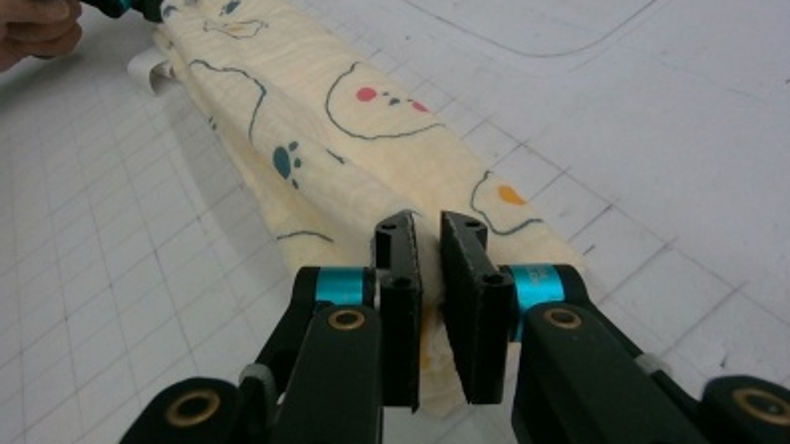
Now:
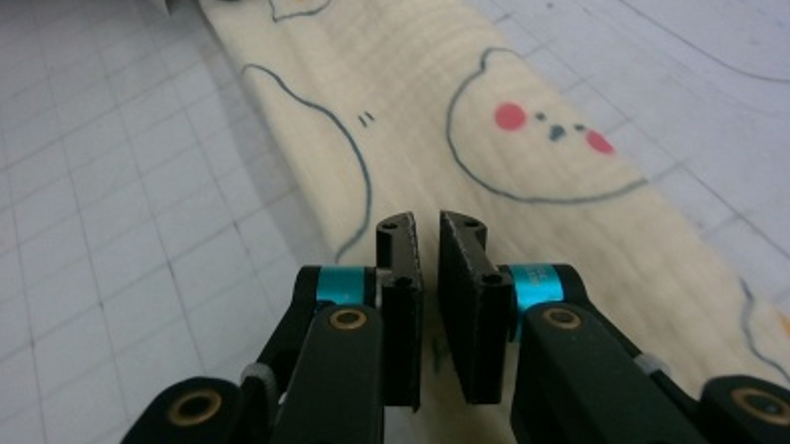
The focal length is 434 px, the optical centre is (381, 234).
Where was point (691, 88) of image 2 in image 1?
[496, 71]
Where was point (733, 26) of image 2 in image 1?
[524, 27]
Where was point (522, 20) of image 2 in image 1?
[388, 50]
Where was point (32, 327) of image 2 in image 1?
[62, 308]
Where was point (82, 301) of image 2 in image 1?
[94, 286]
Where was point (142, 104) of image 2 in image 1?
[136, 155]
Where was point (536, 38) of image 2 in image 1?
[396, 60]
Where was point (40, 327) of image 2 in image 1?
[67, 307]
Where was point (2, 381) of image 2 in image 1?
[42, 345]
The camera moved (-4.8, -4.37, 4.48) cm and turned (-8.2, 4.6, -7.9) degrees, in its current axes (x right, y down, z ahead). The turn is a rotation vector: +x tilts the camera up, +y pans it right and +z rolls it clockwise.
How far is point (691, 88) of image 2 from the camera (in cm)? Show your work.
In image 1: (496, 71)
Lens distortion: small
Corrected for the turn = (496, 71) rotated by (8.2, -4.6, 7.9) degrees = (492, 16)
Disparity in x = 492 − 691 = -199 px
Pixels from centre = 492 − 381 = 111 px
Depth = (focal length × move right − pixels from centre × move ahead) ÷ disparity = (434 × (-4.8) − 111 × 4.48) ÷ (-199) = (-2083.2 − 497.28) ÷ (-199) = -2580.48 ÷ (-199) = 13.0 cm
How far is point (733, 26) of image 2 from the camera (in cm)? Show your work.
In image 1: (524, 27)
Lens distortion: small
Corrected for the turn = (524, 27) rotated by (8.2, -4.6, 7.9) degrees = (529, -27)
Disparity in x = 529 − 733 = -204 px
Pixels from centre = 529 − 381 = 148 px
Depth = (focal length × move right − pixels from centre × move ahead) ÷ disparity = (434 × (-4.8) − 148 × 4.48) ÷ (-204) = (-2083.2 − 663.04) ÷ (-204) = -2746.24 ÷ (-204) = 13.5 cm
